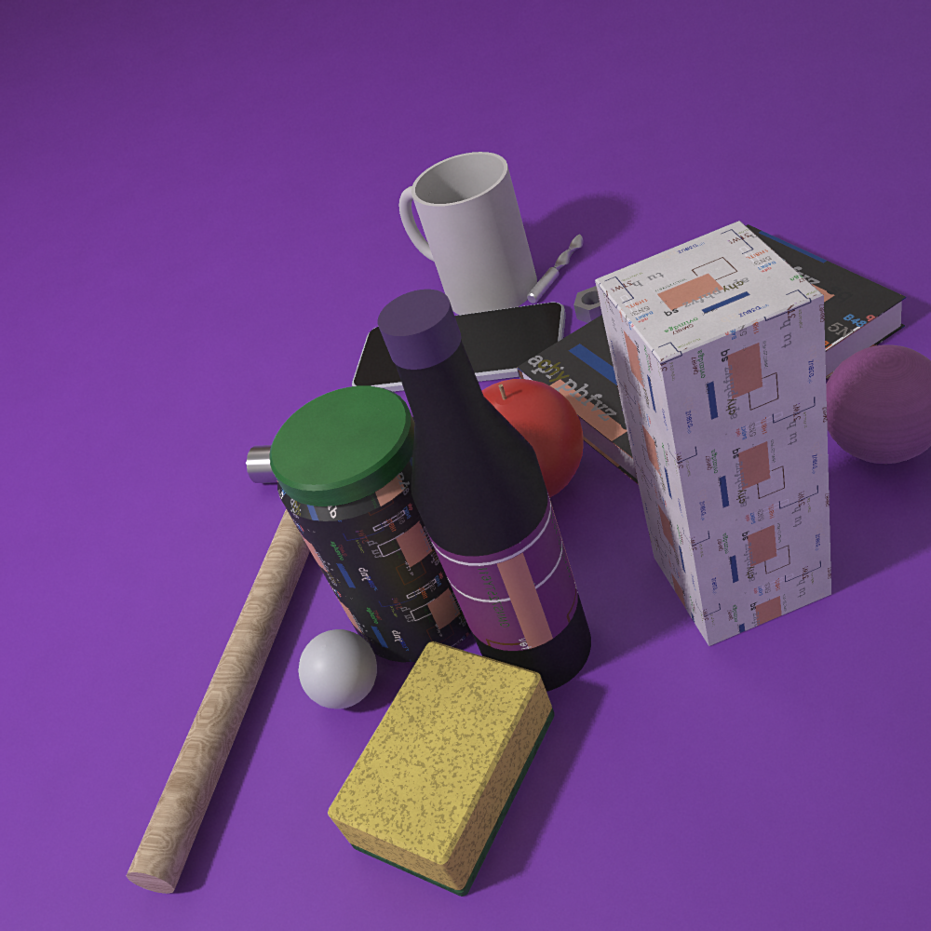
the ball at <881, 404> or the bottle at <484, 500> in front = the bottle
measured depth of the mug at <472, 232> = 0.731 meters
nearest pick (the point at <209, 636>, the point at <683, 573>) = the point at <683, 573>
distance camera to the point at <686, 883> = 0.441 meters
